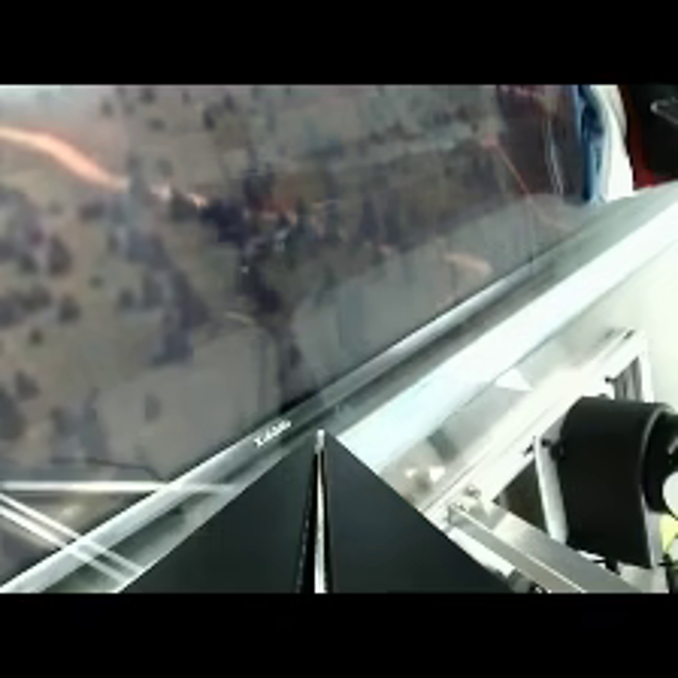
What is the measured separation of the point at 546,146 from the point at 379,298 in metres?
0.246

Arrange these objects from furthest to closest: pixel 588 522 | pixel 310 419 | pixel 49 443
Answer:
pixel 588 522 → pixel 310 419 → pixel 49 443

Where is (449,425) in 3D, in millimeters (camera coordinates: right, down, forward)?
(98, 55, 538)

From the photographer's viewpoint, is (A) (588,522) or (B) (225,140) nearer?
(B) (225,140)

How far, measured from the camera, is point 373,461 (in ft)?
1.588

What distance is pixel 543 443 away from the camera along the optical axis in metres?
0.608

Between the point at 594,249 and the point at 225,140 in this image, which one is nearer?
the point at 225,140

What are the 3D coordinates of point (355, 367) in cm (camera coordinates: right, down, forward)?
(2.5, 1.1, 47.1)

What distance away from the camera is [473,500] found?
533 mm

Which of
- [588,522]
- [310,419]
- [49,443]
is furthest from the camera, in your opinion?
[588,522]

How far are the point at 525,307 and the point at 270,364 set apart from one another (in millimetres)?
271

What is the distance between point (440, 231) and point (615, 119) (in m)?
0.247

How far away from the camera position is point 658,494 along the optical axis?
0.573m

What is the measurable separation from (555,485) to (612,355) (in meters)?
0.160

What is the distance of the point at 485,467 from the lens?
1.837 ft

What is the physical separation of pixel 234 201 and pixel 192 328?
72mm

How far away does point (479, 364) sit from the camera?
0.556 meters

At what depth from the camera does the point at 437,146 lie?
50.7 centimetres

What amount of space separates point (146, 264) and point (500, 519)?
11.98 inches

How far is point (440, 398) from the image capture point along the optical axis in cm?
52.7

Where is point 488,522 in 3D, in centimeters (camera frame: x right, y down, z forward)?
(11.9, 11.9, 50.4)

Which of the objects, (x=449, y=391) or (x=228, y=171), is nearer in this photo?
(x=228, y=171)

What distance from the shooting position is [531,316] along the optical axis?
0.604 metres
